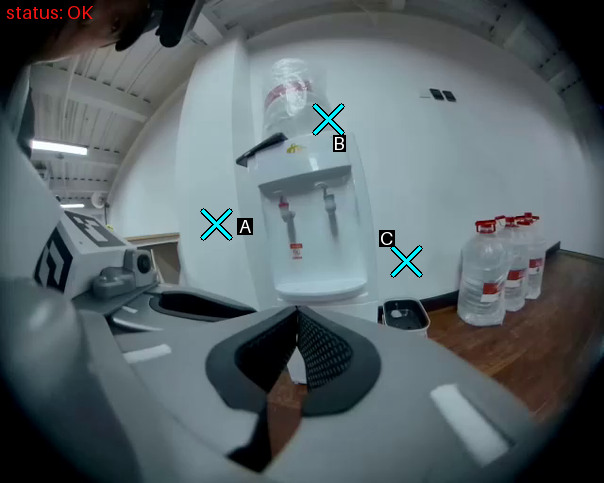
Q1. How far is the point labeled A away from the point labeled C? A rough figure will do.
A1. approximately 985 millimetres

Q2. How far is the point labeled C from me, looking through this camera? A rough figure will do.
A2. approximately 637 millimetres

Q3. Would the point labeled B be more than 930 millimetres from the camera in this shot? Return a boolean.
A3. false

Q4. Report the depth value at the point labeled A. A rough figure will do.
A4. approximately 645 millimetres

